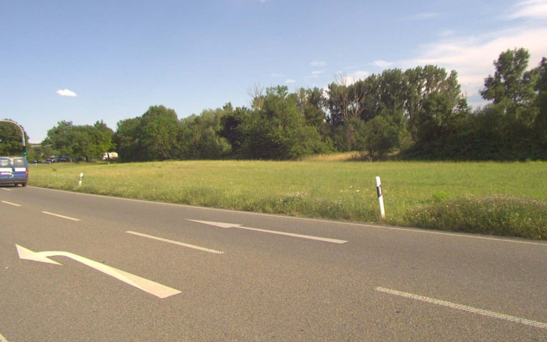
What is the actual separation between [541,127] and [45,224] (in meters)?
39.8

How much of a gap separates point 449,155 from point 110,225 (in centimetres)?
3948

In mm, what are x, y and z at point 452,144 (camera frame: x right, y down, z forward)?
(19652, -2807, 41757)

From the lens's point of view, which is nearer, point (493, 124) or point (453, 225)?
point (453, 225)

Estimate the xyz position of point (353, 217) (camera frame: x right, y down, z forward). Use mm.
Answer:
(1953, 1097, 9346)

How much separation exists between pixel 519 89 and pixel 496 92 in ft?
13.0

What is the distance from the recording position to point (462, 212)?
305 inches

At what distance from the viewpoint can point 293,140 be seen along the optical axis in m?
66.4

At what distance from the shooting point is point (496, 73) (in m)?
43.0

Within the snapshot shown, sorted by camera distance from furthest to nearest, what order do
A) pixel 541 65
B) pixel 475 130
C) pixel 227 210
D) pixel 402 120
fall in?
pixel 402 120 → pixel 475 130 → pixel 541 65 → pixel 227 210

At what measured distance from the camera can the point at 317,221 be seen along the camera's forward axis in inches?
372

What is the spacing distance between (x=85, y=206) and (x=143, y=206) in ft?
7.95

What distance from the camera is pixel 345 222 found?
9111 mm

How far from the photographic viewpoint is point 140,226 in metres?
9.29

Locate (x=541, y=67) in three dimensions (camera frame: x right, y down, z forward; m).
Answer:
(24.96, -9.42, 35.07)

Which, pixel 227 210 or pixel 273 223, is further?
pixel 227 210

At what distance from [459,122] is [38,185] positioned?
38.9 metres

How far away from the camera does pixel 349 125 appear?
253 feet

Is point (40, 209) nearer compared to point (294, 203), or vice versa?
point (294, 203)

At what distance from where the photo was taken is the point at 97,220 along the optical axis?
10492 millimetres

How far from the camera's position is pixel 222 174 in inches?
1100

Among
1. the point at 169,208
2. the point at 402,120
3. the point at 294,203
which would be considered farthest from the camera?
the point at 402,120

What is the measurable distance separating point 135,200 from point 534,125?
36.4 m
